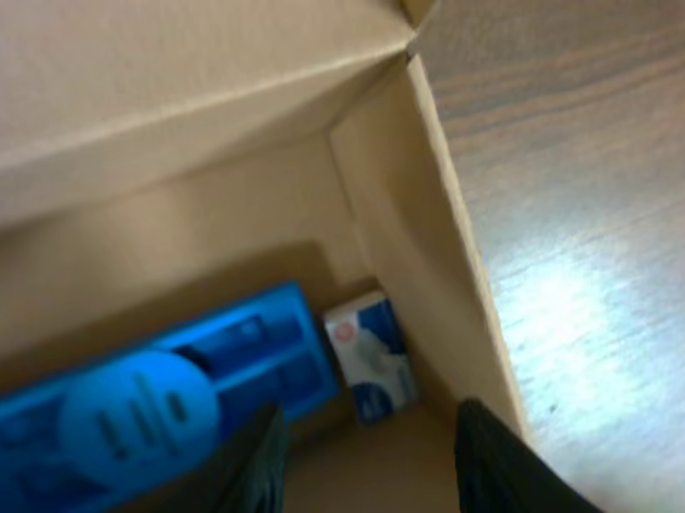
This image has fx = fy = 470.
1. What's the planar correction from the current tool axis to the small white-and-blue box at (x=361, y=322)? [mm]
left 6 mm; down 42 mm
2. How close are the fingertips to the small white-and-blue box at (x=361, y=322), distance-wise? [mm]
around 107 mm
